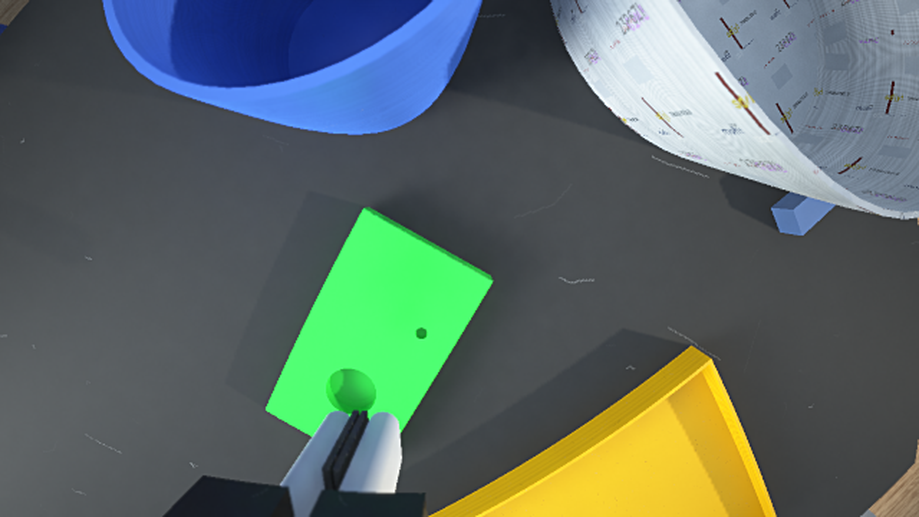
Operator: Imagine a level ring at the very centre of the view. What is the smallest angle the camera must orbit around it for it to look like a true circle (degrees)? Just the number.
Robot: 9
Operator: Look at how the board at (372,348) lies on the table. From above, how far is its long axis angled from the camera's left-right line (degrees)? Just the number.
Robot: 60
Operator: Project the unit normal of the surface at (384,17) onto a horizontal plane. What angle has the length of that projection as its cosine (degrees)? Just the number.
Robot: 90
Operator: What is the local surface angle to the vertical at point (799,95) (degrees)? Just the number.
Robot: 90
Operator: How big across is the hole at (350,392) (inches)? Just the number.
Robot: 0.9
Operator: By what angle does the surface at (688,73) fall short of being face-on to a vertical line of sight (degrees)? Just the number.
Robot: 84
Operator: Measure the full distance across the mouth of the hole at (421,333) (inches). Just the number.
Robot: 0.2
